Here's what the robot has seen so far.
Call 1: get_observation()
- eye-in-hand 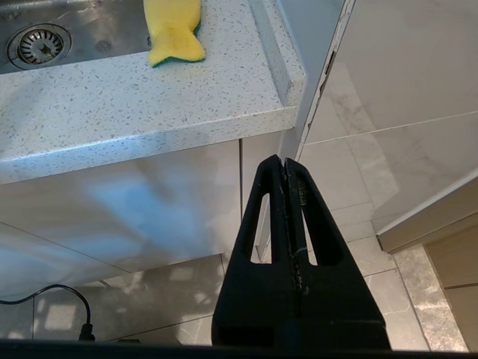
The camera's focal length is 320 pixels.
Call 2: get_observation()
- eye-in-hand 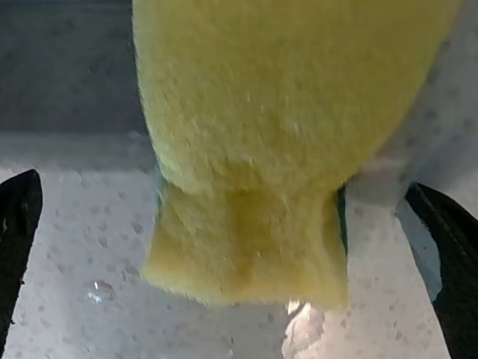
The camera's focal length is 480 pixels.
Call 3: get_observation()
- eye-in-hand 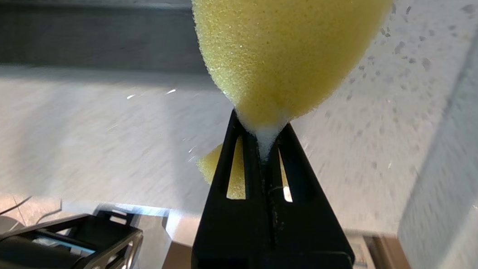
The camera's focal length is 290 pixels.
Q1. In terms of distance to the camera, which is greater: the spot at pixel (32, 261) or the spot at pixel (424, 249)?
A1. spot at pixel (32, 261)

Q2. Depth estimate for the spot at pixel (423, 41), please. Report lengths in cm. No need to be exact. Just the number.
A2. 15

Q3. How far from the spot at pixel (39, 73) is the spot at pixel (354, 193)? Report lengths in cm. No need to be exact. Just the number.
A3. 22

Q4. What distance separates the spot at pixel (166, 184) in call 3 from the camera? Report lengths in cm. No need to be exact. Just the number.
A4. 21

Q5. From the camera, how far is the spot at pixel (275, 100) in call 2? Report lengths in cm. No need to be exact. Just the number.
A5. 10

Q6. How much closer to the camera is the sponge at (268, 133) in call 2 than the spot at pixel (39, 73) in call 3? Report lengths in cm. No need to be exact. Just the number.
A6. 8

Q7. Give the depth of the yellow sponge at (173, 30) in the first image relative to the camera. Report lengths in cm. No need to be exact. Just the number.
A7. 32

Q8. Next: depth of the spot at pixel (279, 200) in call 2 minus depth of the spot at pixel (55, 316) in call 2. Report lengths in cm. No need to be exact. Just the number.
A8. -5

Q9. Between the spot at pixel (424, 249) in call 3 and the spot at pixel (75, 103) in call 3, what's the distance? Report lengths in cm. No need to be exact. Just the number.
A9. 24

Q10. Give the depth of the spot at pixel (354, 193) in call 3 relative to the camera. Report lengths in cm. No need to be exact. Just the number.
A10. 19

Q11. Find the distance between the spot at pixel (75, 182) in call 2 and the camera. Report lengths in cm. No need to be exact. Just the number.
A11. 14

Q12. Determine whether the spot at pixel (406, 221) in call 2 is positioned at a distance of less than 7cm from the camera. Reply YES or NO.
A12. NO

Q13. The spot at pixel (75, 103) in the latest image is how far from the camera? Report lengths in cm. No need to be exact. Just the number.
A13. 19

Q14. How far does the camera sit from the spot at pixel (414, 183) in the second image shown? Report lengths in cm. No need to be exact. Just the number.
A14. 13

